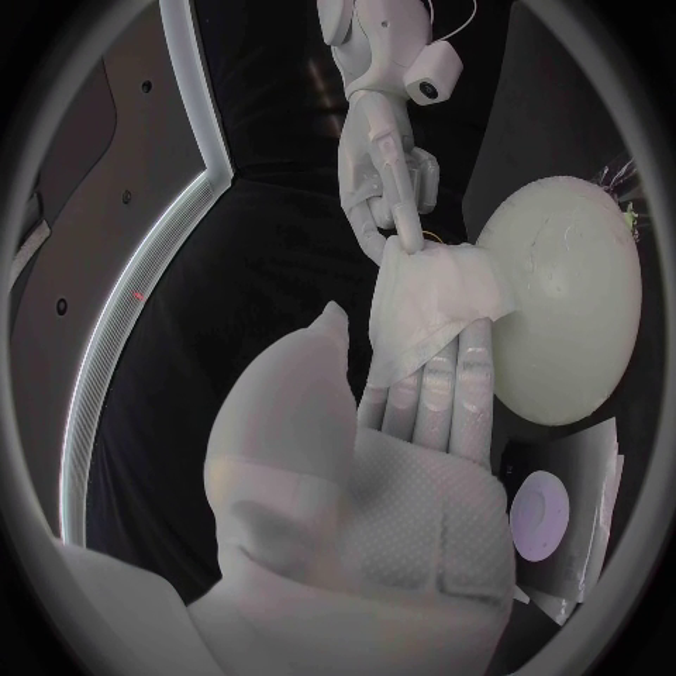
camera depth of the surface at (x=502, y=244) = 10 centimetres
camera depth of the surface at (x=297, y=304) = 77 centimetres
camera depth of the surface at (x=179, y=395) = 66 centimetres
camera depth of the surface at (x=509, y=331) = 10 centimetres
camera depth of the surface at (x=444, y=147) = 69 centimetres
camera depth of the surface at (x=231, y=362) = 70 centimetres
